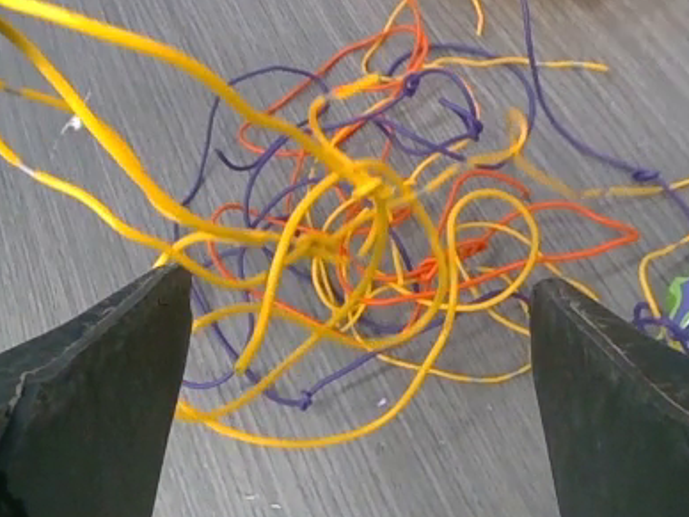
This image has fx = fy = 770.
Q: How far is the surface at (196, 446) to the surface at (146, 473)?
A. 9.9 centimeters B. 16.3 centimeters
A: B
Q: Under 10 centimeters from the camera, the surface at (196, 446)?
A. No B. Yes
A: A
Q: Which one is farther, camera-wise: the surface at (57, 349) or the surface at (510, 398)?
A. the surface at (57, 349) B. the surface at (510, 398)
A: B
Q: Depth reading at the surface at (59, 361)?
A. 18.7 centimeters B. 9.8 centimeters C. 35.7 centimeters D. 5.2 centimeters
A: B
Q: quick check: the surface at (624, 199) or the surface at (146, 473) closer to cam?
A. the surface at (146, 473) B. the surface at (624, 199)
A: A
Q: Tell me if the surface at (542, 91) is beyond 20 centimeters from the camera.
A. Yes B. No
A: A
